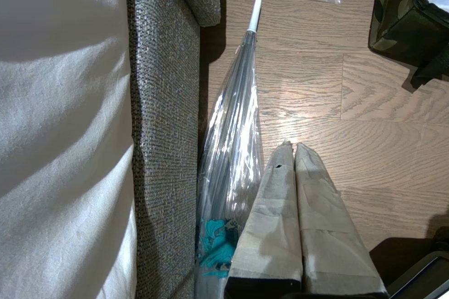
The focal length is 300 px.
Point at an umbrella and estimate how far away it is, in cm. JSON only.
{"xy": [232, 150], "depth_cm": 54.1}
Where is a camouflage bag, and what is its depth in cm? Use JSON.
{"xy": [396, 32], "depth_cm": 49.4}
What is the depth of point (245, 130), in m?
0.555
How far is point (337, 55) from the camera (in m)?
0.586
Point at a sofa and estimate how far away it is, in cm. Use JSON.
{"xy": [165, 137], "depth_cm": 32.4}
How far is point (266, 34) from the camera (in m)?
0.590
